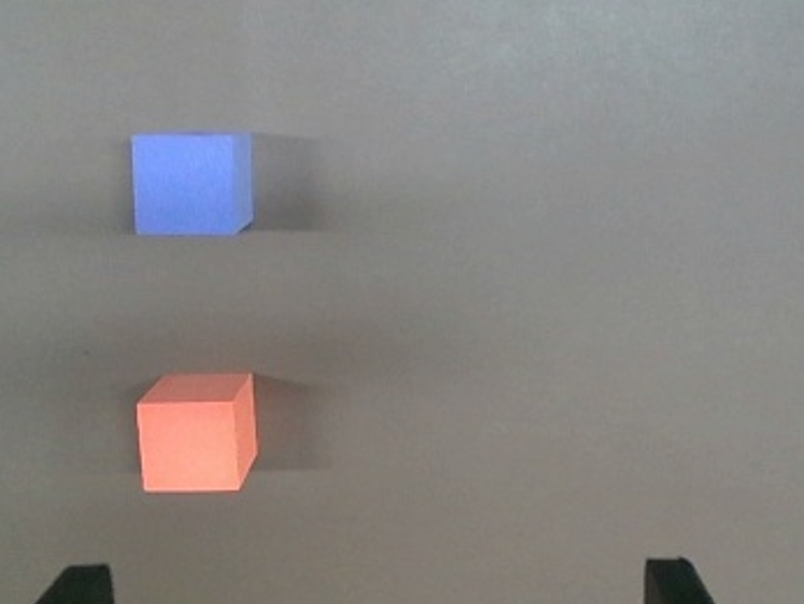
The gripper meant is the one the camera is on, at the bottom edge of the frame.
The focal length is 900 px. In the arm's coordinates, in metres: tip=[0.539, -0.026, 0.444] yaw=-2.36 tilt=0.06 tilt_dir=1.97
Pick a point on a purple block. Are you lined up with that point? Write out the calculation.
Purple block: pixel (191, 182)
Spot straight below the gripper: (431, 227)
Error right in the picture ≈ -0.142 m
Error up in the picture ≈ 0.038 m
Picture right, in the arm's axes = (cos(yaw), sin(yaw)) = (cos(-2.36), sin(-2.36)) = (-0.710, -0.704)
Picture up, in the arm's axes = (-sin(yaw), cos(yaw)) = (0.704, -0.710)
Move = error right × picture right + error up × picture up = -0.142 × (-0.710, -0.704) + 0.038 × (0.704, -0.710) = (0.128, 0.073) m
Goal = tip + move = (0.539, -0.026) + (0.128, 0.073) = (0.667, 0.047) m
Distance to move = √(0.128² + 0.073²) = 0.147 m
Lined up (within 0.02 m)? 0.147 ≥ 0.02, so no
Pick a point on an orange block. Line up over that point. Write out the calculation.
Orange block: pixel (196, 430)
Spot straight below the gripper: (431, 227)
Error right in the picture ≈ -0.149 m
Error up in the picture ≈ -0.119 m
Picture right, in the arm's axes = (cos(yaw), sin(yaw)) = (cos(-2.36), sin(-2.36)) = (-0.710, -0.704)
Picture up, in the arm's axes = (-sin(yaw), cos(yaw)) = (0.704, -0.710)
Move = error right × picture right + error up × picture up = -0.149 × (-0.710, -0.704) + (-0.119) × (0.704, -0.710) = (0.022, 0.189) m
Goal = tip + move = (0.539, -0.026) + (0.022, 0.189) = (0.561, 0.163) m
Distance to move = √(0.022² + 0.189²) = 0.190 m
Lined up before the move (within 0.02 m)? 0.190 ≥ 0.02, so no
